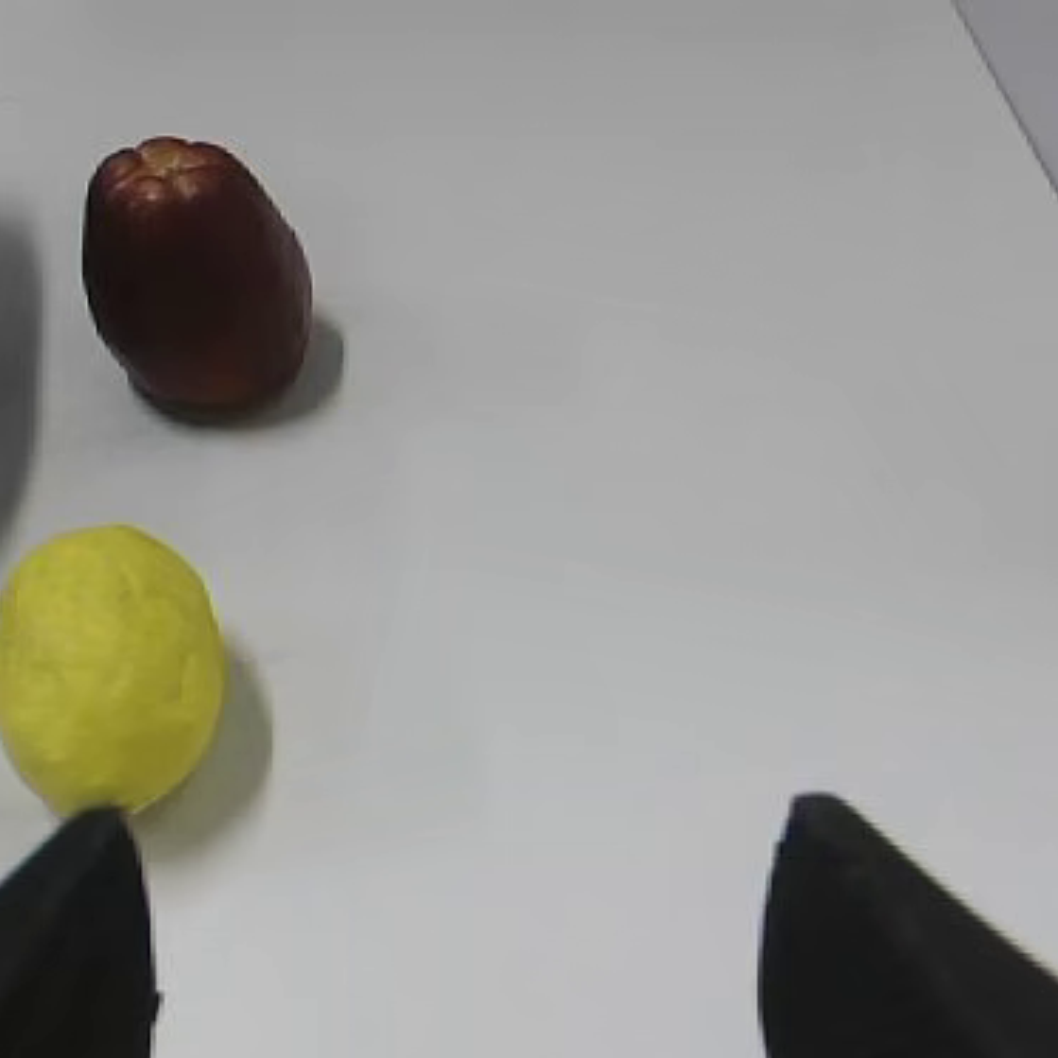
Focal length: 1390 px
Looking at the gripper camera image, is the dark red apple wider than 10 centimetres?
No.
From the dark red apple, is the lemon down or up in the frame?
down
